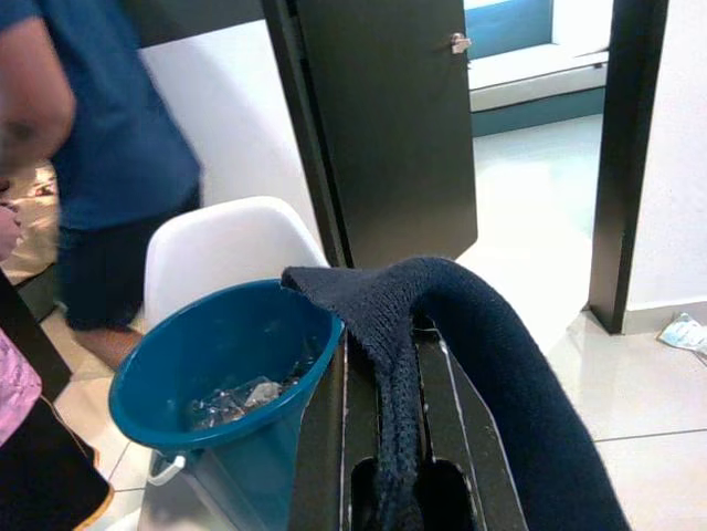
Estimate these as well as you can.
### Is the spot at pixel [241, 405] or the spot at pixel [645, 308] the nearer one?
the spot at pixel [241, 405]

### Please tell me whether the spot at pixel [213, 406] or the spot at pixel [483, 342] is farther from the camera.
Farther: the spot at pixel [213, 406]

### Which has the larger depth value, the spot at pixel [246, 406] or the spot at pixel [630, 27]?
the spot at pixel [630, 27]

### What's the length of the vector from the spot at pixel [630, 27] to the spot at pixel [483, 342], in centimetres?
Straight line: 123.7 cm.

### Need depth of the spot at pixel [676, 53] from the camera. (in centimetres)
Somewhere near 98.1 cm.

